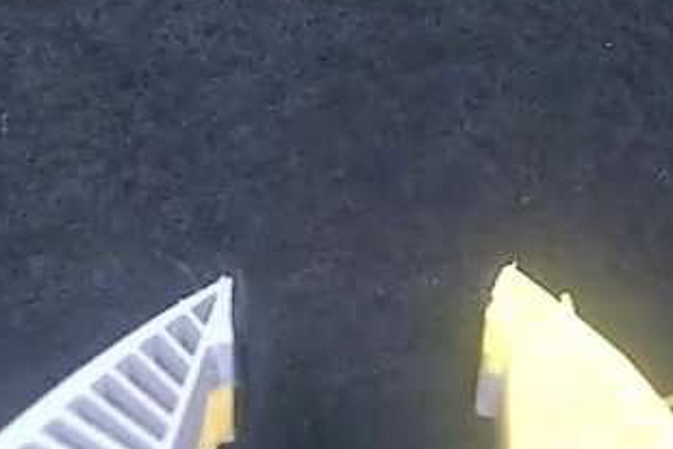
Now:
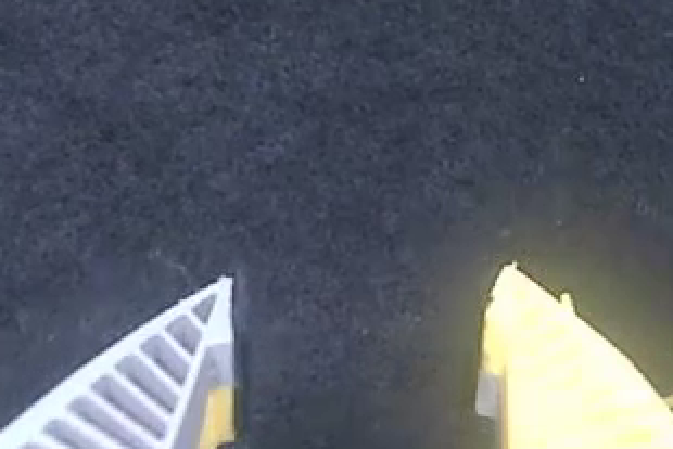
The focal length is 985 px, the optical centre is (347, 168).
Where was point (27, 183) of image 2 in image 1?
[42, 127]
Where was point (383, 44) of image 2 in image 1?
[408, 0]
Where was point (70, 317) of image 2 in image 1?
[83, 265]
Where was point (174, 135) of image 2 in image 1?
[193, 85]
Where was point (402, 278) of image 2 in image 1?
[419, 239]
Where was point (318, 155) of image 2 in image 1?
[338, 110]
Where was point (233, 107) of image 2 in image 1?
[254, 58]
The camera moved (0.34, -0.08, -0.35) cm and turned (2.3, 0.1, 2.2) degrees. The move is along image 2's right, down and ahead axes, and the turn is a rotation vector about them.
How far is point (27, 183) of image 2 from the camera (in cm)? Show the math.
Same point in image 1: (42, 127)
Lens distortion: small
Corrected for the turn = (42, 127) rotated by (-2.3, -0.1, -2.2) degrees = (40, 178)
Parallax in x = 40 - 27 = 13 px
Pixels from centre = 40 - 347 = -307 px
Depth = (focal length * move right - pixels from centre * move ahead) / parallax = (985 * 0.34 - (-307) * (-0.35)) / 13 = (334.9 - 107.45) / 13 = 227.45 / 13 = 17.5 cm
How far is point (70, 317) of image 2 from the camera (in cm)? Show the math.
Same point in image 1: (83, 265)
Lens distortion: small
Corrected for the turn = (83, 265) rotated by (-2.3, -0.1, -2.2) degrees = (85, 315)
Parallax in x = 85 - 70 = 15 px
Pixels from centre = 85 - 347 = -262 px
Depth = (focal length * move right - pixels from centre * move ahead) / parallax = (985 * 0.34 - (-262) * (-0.35)) / 15 = (334.9 - 91.7) / 15 = 243.2 / 15 = 16.2 cm
